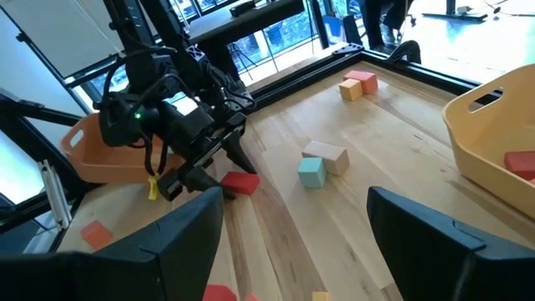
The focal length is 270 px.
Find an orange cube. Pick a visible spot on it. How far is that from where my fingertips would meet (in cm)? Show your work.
Where the fingertips would meet: pixel (299, 197), depth ≈ 10.9 cm
Orange cube: pixel (366, 78), depth ≈ 51.0 cm
Ahead = object depth − fingertip depth = 51.0 − 10.9 = 40.1 cm
Right of the fingertips ≈ 16.6 cm
Down from the fingertips ≈ -15.5 cm
Straight-line distance = √(ahead² + right² + down²) = √(40.1² + 16.6² + (-15.5)²) = 46.1 cm
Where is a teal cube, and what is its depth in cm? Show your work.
Location: (311, 170)
Edges: (312, 157), (312, 187)
Apparent size = 187 − 157 = 30 px
Physical size ≈ 4.1 cm
Depth = focal length × physical size / apparent size = 270 × 4.1 / 30 = 36.9 cm
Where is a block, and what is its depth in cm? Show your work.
Location: (333, 153)
Edges: (309, 143), (347, 167)
Apparent size = √((347 − 309)² + (167 − 143)²) = 45 px
Physical size ≈ 6.5 cm
Depth = focal length × physical size / apparent size = 270 × 6.5 / 45 = 39.0 cm
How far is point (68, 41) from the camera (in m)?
2.41
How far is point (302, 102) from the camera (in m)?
0.59
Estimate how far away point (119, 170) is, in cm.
47.3
